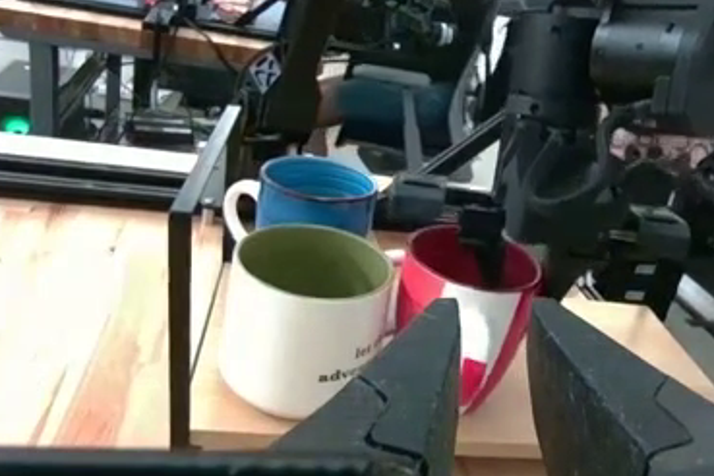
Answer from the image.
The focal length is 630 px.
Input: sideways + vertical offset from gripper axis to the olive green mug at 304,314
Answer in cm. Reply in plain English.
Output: The gripper should go 8.7 centimeters left and 11.2 centimeters down.
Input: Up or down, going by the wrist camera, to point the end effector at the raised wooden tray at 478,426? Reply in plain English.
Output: I'd say down.
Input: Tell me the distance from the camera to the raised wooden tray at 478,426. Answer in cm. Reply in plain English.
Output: Estimated at 41.3 centimeters.
